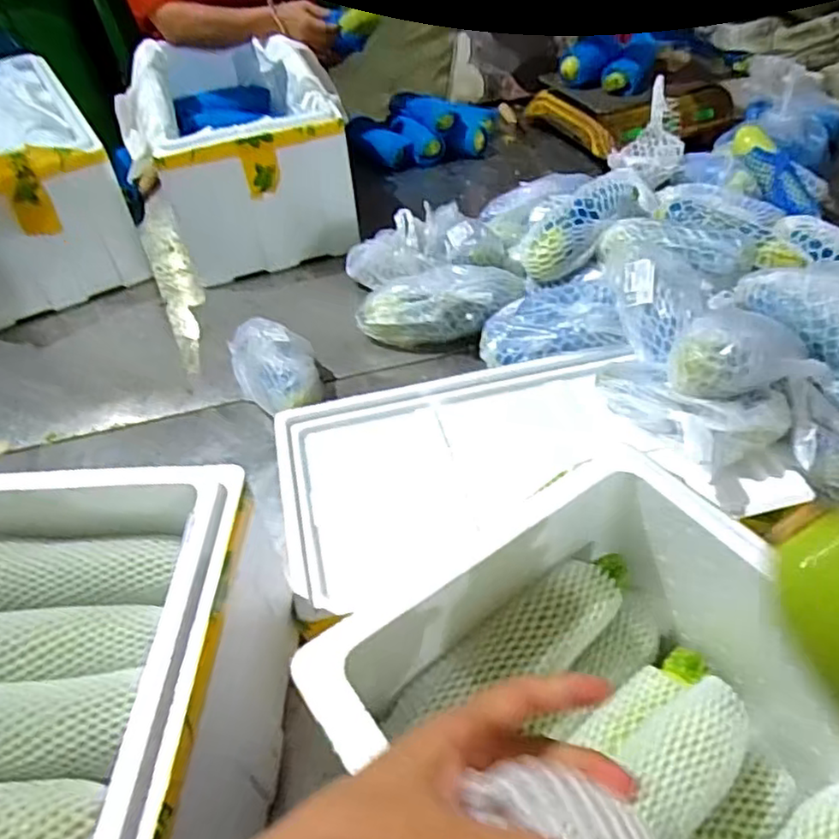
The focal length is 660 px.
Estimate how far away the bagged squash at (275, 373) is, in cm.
89.9
